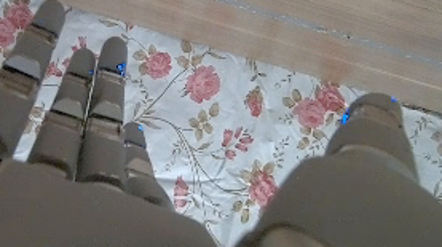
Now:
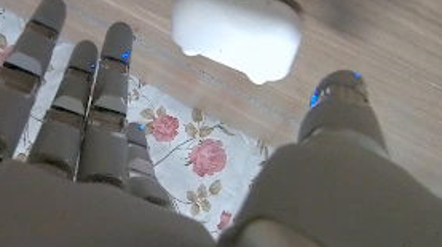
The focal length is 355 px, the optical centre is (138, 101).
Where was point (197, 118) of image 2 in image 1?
[186, 49]
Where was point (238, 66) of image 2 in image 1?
out of view
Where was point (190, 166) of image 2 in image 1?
[188, 95]
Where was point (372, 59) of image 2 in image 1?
out of view
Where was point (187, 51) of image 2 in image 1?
out of view
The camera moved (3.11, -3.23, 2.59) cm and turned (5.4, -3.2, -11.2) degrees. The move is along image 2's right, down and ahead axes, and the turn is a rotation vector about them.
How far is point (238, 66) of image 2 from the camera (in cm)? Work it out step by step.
Same point in image 1: out of view, so can't triangulate
Depth by eye ~ 16.3 cm
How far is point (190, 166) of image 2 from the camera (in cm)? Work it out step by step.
Same point in image 1: (188, 95)
Lens distortion: small, but non-square pixels can throw off triangulation
Depth by eye ~ 61.6 cm
